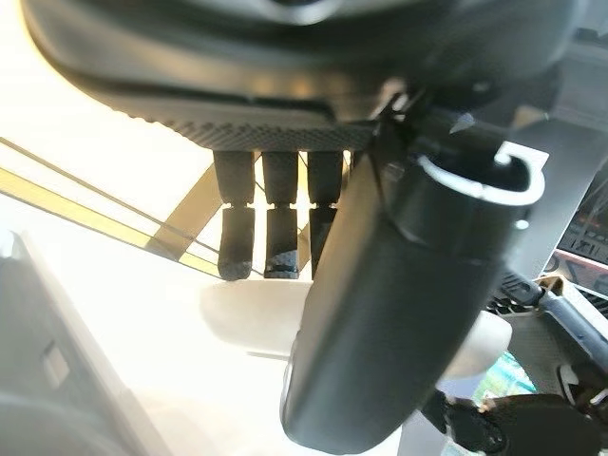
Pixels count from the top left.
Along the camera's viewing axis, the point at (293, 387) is 7.5 centimetres out.
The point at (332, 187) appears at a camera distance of 13.3 centimetres.
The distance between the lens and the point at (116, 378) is 26.1 centimetres.
